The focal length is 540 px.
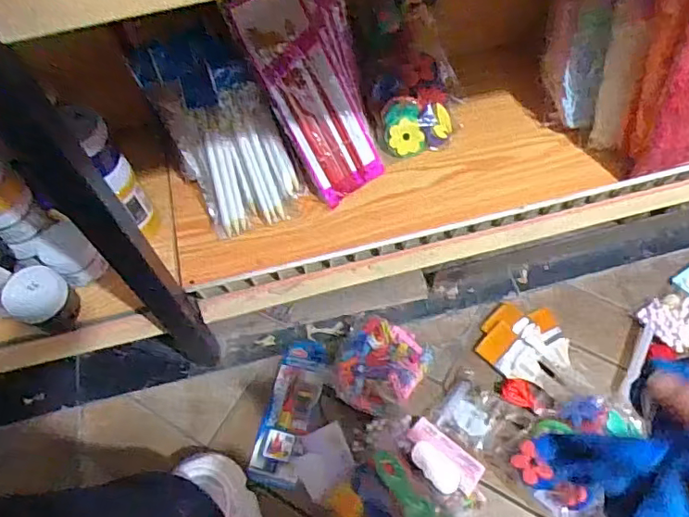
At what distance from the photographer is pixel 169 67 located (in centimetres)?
58.7

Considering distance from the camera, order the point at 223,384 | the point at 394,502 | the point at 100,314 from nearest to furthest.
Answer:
the point at 394,502
the point at 100,314
the point at 223,384

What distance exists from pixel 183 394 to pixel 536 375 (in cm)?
43.5

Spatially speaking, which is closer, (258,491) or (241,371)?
(258,491)

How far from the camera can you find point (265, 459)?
633 mm

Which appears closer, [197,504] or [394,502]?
[197,504]

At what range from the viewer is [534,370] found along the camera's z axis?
66.2 cm

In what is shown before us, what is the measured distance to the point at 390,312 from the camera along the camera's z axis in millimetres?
730

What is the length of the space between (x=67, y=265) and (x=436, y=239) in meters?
0.416

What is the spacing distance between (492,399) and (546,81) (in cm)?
40.7

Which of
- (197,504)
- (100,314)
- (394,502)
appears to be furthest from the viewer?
(100,314)

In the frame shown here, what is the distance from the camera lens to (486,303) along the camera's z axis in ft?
2.381

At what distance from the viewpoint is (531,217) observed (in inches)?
25.76

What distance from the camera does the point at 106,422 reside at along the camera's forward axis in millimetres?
721

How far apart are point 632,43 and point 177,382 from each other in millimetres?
651

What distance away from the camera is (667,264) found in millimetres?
725

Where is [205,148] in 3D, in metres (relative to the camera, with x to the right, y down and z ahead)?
(-0.159, -0.125, 0.620)

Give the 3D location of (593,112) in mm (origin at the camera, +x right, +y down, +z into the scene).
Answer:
(299, -176, 653)

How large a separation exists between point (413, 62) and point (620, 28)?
0.742 feet

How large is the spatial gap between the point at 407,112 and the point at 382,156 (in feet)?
0.199

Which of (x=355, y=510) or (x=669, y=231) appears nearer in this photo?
(x=355, y=510)

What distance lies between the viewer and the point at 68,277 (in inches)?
22.94

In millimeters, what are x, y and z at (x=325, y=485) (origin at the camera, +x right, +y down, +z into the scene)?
(-21, 255, 609)
